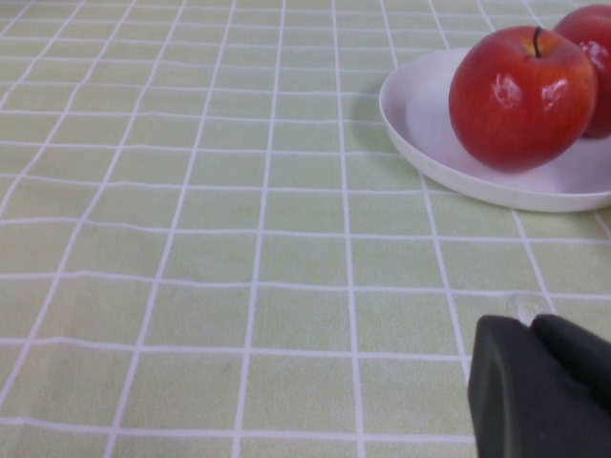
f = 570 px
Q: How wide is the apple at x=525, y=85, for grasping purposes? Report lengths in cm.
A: Around 7.7 cm, I'd say.
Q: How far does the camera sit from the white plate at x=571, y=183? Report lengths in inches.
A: Looks like 13.8 in.
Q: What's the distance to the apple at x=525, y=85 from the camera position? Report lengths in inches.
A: 12.1 in.
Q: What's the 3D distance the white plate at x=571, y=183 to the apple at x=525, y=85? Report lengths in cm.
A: Around 7.8 cm.
